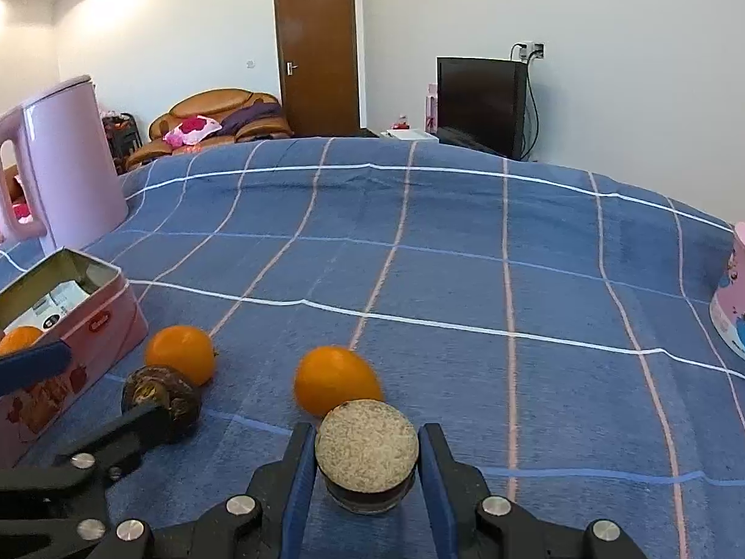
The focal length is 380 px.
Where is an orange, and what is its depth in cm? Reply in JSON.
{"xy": [331, 375], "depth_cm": 16.0}
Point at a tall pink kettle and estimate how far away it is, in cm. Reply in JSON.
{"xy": [66, 171], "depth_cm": 30.5}
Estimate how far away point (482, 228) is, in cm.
29.9
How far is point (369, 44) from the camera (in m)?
3.103
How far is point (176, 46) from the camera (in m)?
2.714
